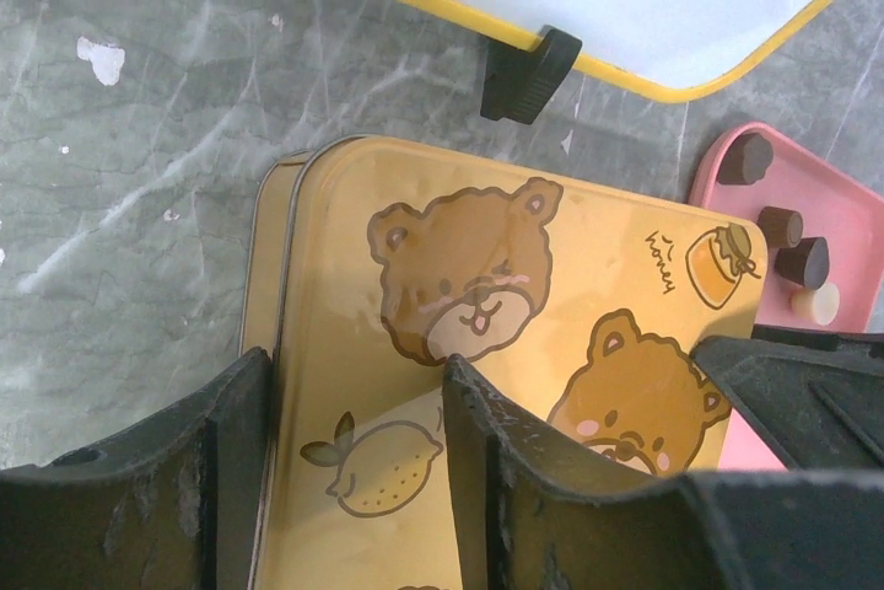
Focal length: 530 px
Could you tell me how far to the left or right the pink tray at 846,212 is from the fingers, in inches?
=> right: 12.2 in
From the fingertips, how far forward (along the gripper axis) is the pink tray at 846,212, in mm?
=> 185 mm
